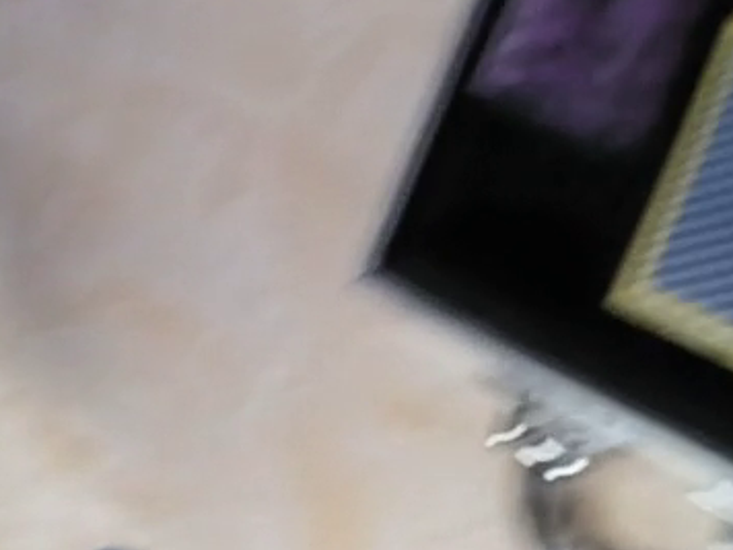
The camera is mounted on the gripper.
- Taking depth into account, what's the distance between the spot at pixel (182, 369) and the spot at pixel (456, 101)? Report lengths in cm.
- 12 centimetres
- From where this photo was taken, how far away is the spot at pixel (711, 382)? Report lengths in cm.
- 19 centimetres
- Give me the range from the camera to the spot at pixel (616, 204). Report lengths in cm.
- 21 centimetres
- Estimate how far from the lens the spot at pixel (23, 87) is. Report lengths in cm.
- 37 centimetres
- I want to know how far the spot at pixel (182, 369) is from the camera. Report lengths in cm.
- 30 centimetres
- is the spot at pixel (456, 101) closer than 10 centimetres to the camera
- No
